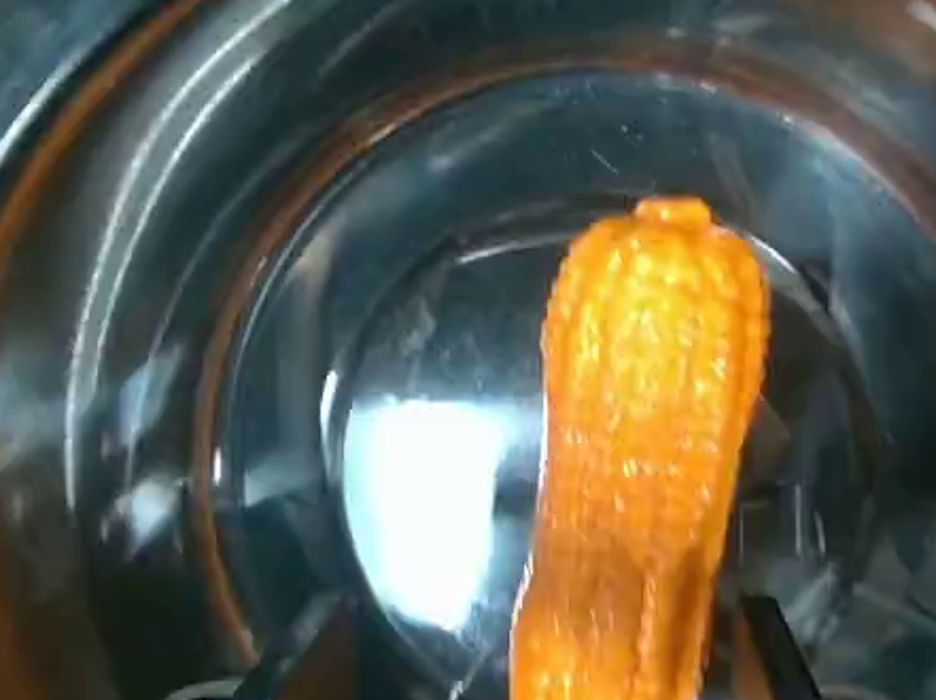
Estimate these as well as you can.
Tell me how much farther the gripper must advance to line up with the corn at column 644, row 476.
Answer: Roughly 0.010 m.
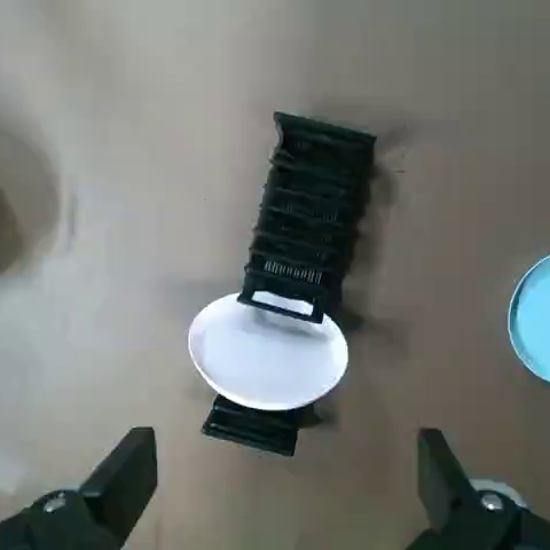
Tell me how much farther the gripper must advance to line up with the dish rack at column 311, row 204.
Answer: Roughly 0.413 m.
